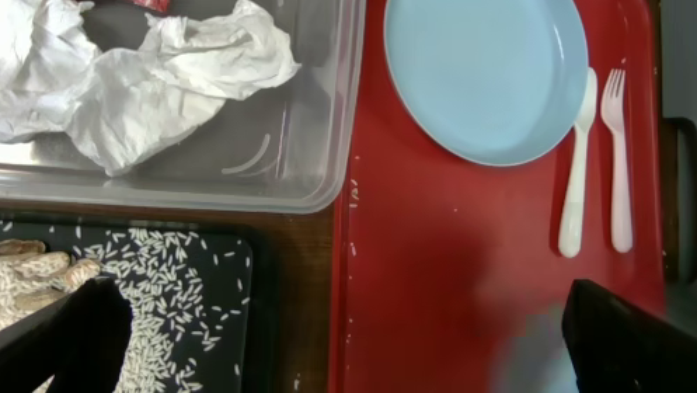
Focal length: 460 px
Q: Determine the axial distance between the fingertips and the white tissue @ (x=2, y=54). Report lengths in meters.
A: 0.162 m forward.
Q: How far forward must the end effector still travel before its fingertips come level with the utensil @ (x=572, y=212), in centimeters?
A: I'd say 23.5 cm.
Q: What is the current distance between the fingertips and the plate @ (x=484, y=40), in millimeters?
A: 314 mm.
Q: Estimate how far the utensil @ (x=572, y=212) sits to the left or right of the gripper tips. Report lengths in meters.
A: Roughly 0.184 m to the right for the utensil @ (x=572, y=212).
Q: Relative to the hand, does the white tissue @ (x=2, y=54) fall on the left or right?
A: From what I can see, left.
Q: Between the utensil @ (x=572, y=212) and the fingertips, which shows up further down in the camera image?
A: The fingertips are further down in the camera image.
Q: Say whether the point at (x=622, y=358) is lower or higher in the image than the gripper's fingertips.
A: In the image, the point at (x=622, y=358) appears lower than the gripper's fingertips.
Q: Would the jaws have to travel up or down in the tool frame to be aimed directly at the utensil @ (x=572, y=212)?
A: In the gripper frame, the vertical direction toward the utensil @ (x=572, y=212) is down.
